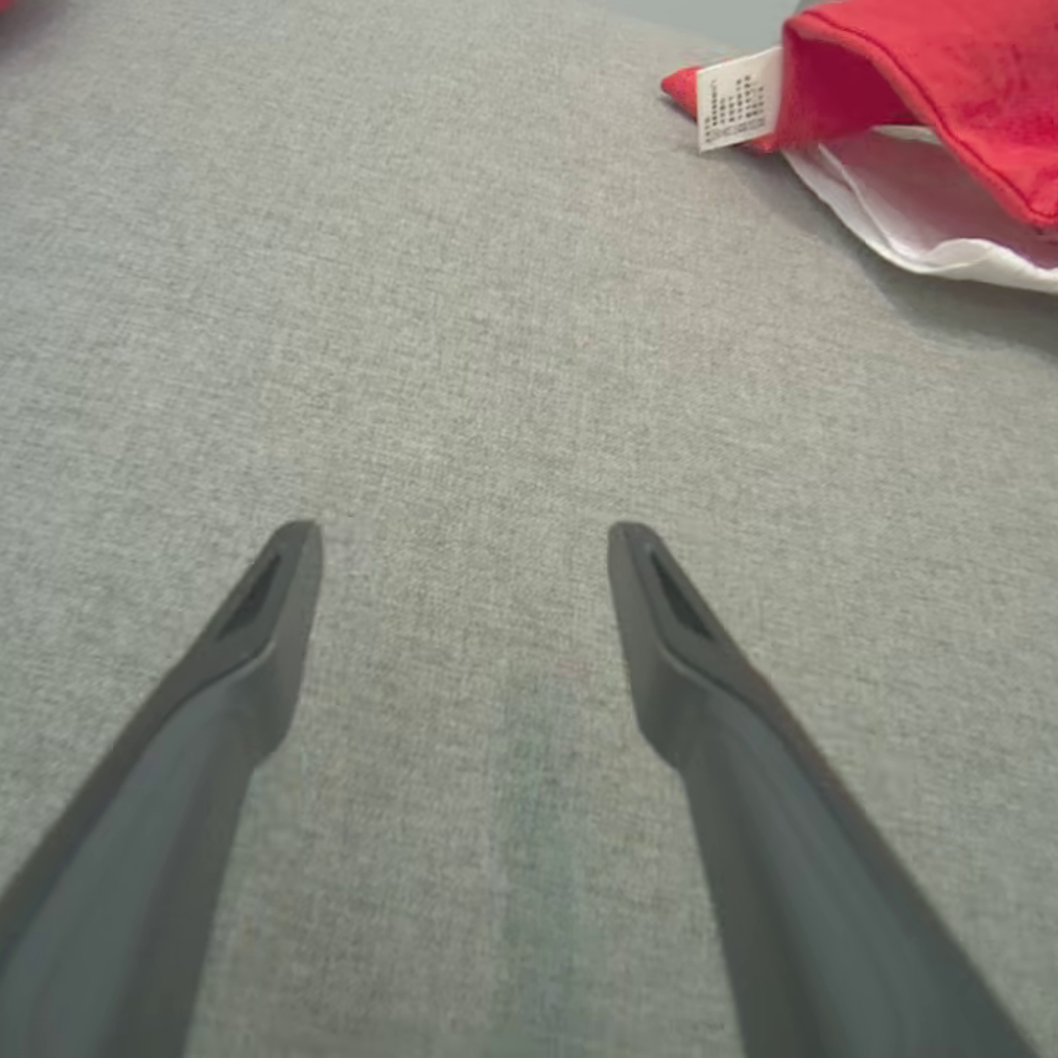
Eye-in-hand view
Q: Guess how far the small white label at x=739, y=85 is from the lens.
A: 23.0 centimeters
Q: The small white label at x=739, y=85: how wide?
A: 2.5 centimeters
